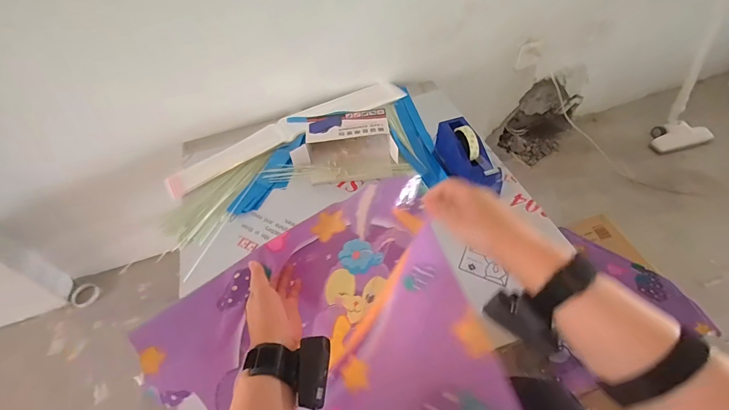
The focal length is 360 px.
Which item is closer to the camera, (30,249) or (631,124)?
(30,249)

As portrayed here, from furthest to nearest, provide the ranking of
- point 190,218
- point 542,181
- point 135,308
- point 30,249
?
point 542,181
point 135,308
point 30,249
point 190,218

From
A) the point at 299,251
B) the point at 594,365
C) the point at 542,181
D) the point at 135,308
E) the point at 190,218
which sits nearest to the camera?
the point at 594,365

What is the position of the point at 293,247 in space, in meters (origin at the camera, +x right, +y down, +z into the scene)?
(-0.109, 0.064, 0.539)

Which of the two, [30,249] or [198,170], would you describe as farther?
[30,249]

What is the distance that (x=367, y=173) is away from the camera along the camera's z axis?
2.906ft

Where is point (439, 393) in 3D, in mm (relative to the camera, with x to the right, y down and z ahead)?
(78, 198, 380)

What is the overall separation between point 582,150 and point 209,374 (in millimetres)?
1429

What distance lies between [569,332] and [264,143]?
82.9 cm

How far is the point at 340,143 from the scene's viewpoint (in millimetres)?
964

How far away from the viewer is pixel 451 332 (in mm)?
401

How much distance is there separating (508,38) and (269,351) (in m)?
1.12

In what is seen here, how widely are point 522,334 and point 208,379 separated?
386 millimetres

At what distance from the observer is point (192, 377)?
446 millimetres

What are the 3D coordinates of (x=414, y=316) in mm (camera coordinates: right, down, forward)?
(57, 128, 414)

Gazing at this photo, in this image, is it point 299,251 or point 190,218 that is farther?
point 190,218

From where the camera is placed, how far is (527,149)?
1470 millimetres

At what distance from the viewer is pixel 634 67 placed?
148.1cm

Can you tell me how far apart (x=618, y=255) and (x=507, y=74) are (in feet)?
2.16

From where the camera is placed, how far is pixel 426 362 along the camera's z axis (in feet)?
1.28

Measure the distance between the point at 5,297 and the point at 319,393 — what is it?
1629 millimetres

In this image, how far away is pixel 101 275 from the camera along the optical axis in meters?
1.23

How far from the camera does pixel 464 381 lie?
38.5 cm
